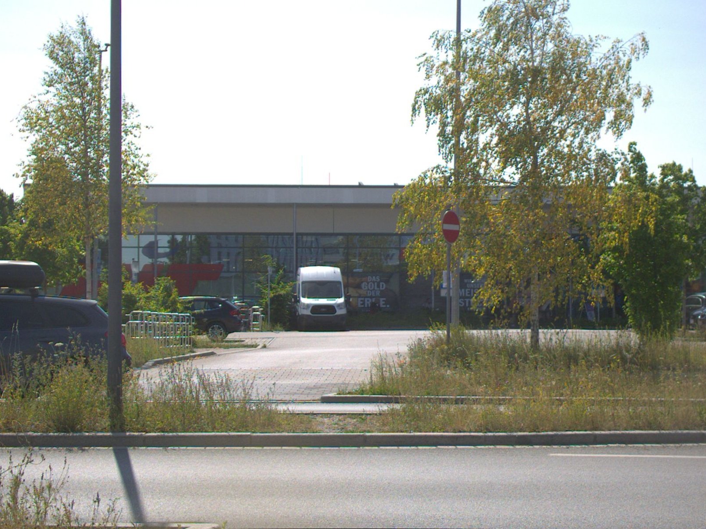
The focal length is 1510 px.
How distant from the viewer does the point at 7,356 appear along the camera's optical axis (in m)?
15.8

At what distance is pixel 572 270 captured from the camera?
27.4 meters

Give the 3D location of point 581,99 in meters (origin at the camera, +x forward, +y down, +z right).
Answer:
(28.41, -3.08, 4.29)

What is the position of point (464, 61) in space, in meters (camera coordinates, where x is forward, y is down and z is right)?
(29.33, -3.91, 2.16)

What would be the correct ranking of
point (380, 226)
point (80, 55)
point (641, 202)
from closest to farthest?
point (641, 202), point (80, 55), point (380, 226)

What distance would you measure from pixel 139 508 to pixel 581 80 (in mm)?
19466

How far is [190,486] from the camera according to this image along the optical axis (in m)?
11.5

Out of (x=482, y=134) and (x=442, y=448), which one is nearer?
(x=442, y=448)

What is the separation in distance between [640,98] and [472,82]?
10.9 ft

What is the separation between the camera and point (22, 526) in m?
8.31

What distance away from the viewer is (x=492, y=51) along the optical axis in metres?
29.1

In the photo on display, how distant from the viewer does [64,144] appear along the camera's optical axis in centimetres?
3021

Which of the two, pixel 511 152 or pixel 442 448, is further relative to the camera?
pixel 511 152

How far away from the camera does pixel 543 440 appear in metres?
14.0

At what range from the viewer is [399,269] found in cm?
7411

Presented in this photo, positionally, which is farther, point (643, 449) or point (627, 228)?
point (627, 228)

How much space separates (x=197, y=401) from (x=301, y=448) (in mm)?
1476

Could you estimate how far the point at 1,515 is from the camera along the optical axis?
28.6ft

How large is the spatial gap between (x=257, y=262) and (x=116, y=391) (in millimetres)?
59094

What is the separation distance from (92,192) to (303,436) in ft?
54.0

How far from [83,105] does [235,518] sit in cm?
2060

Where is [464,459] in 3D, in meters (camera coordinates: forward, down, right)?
(13.09, 1.68, 0.97)

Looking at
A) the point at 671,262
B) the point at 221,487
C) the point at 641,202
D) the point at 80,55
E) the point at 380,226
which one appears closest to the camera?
the point at 221,487
